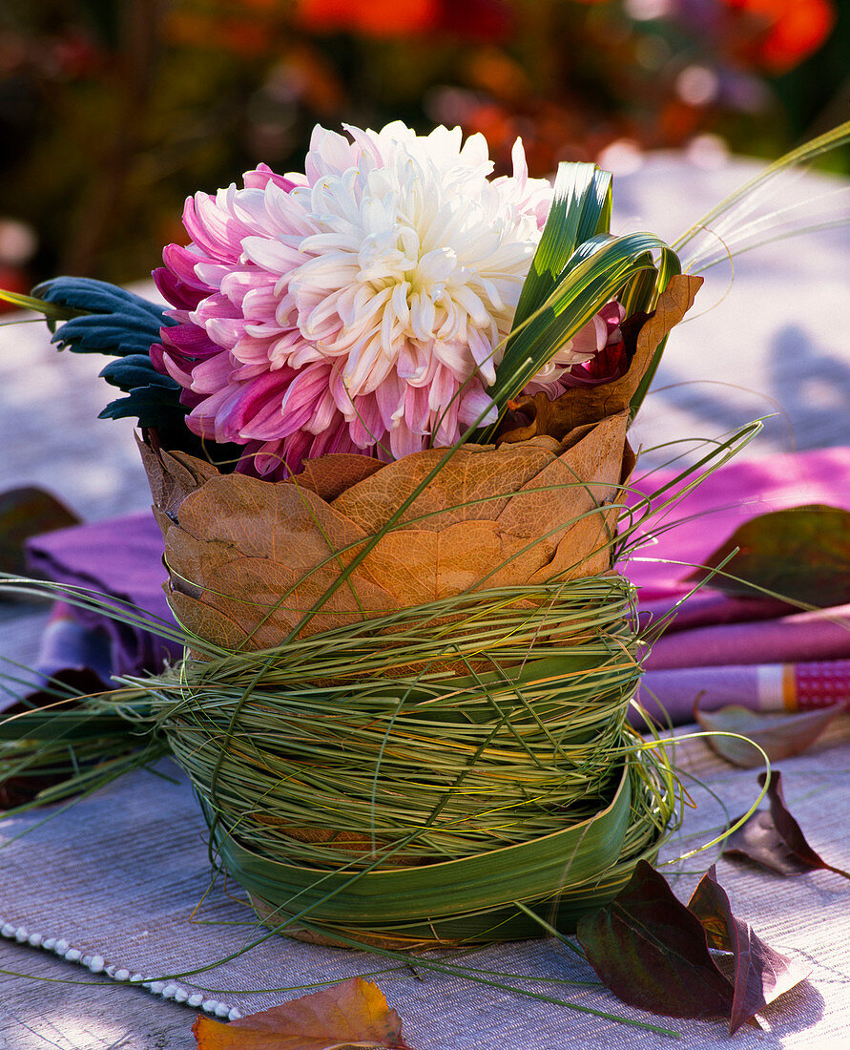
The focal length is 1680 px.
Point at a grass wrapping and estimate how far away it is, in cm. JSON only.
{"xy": [430, 766], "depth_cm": 40.0}
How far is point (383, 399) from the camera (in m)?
0.386
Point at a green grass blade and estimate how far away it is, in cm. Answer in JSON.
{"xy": [565, 229], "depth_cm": 39.1}
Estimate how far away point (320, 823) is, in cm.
41.1
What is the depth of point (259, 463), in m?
0.396
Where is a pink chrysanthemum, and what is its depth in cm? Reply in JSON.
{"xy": [356, 300], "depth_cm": 37.6}
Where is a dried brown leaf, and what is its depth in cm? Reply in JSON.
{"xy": [616, 389], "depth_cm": 40.3}
